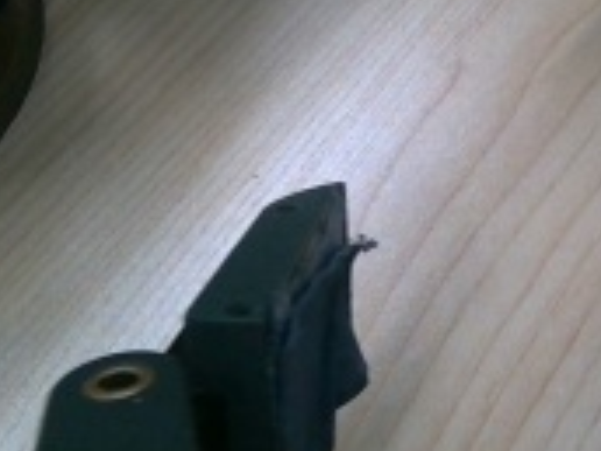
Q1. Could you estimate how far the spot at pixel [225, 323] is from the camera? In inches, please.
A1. 2.9 inches from the camera.

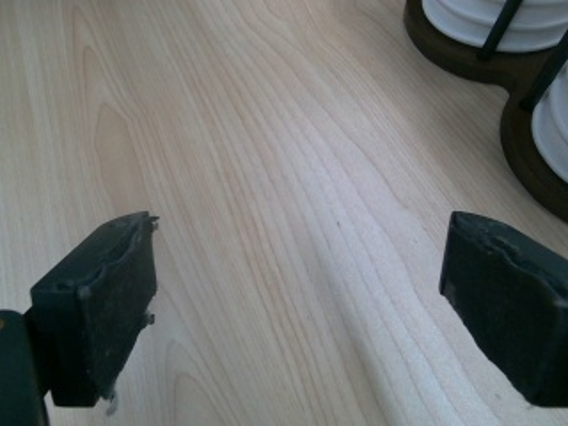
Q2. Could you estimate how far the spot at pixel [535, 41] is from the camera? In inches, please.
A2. 8.0 inches from the camera.

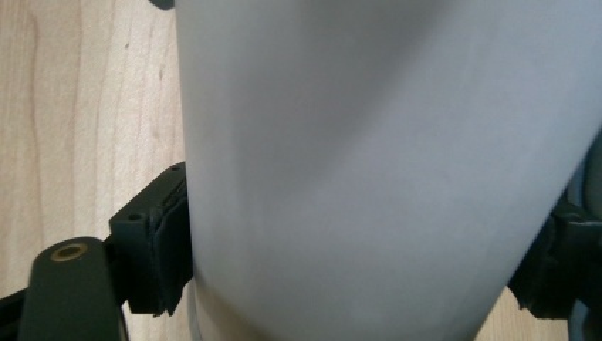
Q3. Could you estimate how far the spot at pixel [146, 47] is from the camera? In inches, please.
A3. 5.0 inches from the camera.

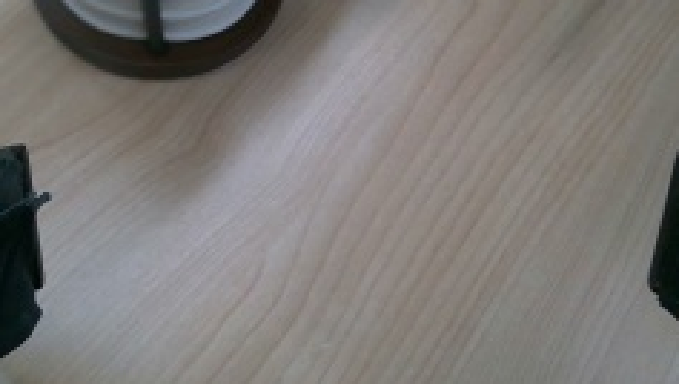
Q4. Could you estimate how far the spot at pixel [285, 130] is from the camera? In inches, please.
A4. 9.6 inches from the camera.

